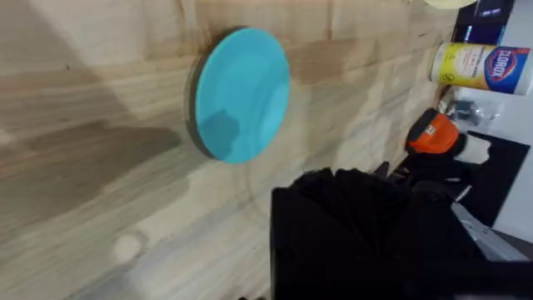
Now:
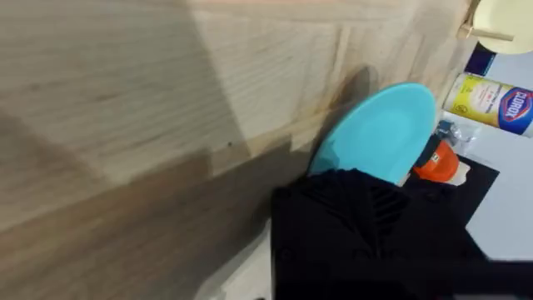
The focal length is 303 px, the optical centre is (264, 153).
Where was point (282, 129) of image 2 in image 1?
[135, 64]
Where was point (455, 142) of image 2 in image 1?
[479, 121]
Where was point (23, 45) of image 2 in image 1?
out of view
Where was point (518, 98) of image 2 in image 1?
[502, 57]
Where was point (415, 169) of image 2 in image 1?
[409, 143]
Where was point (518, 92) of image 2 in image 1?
[502, 51]
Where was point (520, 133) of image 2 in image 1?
[512, 92]
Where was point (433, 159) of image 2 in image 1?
[427, 131]
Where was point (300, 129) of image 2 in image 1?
[163, 68]
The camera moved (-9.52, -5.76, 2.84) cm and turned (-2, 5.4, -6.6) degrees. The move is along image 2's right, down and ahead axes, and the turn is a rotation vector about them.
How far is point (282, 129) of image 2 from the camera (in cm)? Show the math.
In image 1: (135, 64)
Lens distortion: small
With the camera's turn undone = (135, 64) rotated by (2, -5.4, 6.6) degrees = (111, 31)
Parallax in x = 111 - 282 = -171 px
Pixels from centre = 111 - 264 = -153 px
Depth = (focal length · move right - pixels from centre · move ahead) / parallax = (303 · (-9.52) - (-153) · 2.84) / (-171) = (-2884.56 - (-434.52)) / (-171) = -2450.04 / (-171) = 14.3 cm
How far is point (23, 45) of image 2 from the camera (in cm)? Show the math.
In image 1: out of view, so can't triangulate
Depth by eye ≈ 5.3 cm
